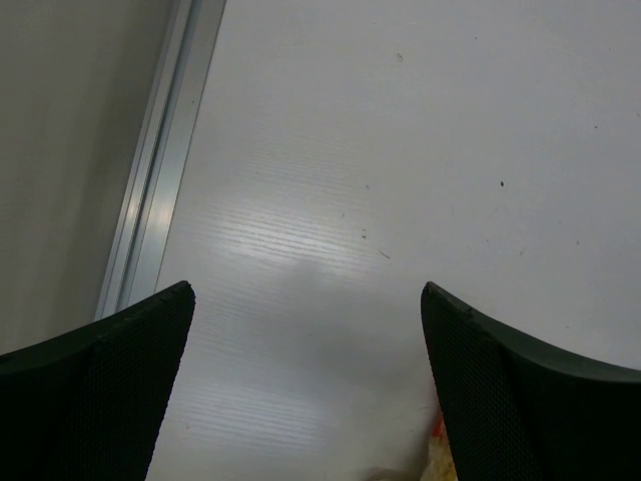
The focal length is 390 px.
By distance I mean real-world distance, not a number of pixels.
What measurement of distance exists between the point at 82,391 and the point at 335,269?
0.798 feet

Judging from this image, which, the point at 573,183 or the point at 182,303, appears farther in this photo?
the point at 573,183

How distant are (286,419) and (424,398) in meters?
0.111

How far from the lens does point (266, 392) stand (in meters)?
0.311

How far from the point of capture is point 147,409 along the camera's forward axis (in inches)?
4.46

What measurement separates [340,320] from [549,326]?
0.175 metres

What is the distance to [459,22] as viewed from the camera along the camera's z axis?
1.100 feet

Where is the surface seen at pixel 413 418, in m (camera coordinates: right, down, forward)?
(0.075, 0.140, 0.315)

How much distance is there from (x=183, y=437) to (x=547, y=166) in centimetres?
37.1

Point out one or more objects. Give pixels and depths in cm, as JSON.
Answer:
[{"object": "pasta bag", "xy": [441, 456], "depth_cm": 27.7}, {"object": "metal rail", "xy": [160, 190], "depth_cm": 31.9}]

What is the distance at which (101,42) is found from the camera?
325mm

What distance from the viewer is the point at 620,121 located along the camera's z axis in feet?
1.104

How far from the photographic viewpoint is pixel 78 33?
32.5 centimetres

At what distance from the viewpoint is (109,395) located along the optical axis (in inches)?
3.71

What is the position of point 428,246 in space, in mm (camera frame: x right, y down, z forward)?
(88, 1, 323)

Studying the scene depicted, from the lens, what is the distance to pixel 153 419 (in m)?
0.117

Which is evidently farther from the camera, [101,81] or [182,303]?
[101,81]

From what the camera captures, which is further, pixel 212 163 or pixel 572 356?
pixel 212 163
